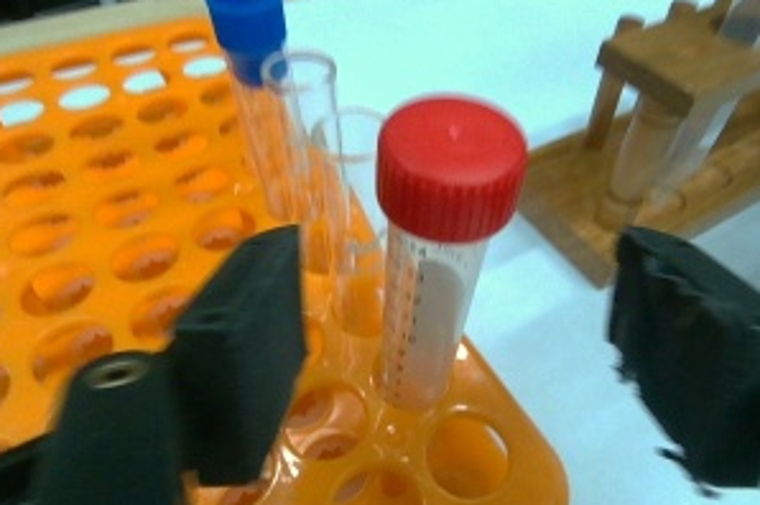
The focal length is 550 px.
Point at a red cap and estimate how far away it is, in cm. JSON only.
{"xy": [450, 141], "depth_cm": 7.3}
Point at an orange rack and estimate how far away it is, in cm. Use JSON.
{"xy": [72, 202], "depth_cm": 16.5}
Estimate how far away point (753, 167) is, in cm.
24.0
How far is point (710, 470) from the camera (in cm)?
7.0
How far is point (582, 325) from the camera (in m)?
0.200
